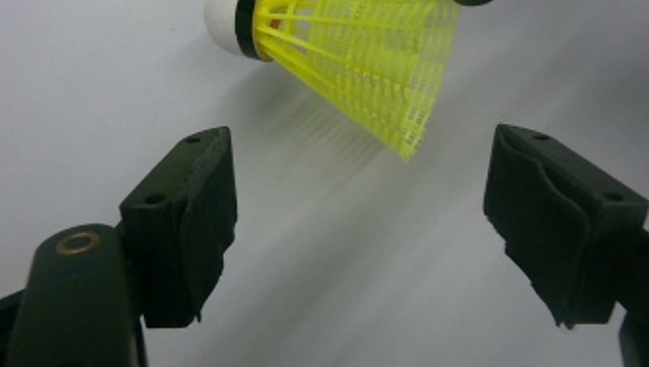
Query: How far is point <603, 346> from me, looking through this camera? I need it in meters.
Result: 0.156 m
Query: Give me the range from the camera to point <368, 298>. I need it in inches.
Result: 6.0 in
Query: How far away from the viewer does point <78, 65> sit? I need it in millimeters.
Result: 168 mm
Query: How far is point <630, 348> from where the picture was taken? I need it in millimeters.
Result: 65 mm
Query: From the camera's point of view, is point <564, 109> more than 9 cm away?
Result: Yes
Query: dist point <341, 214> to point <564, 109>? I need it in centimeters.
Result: 11.3 cm
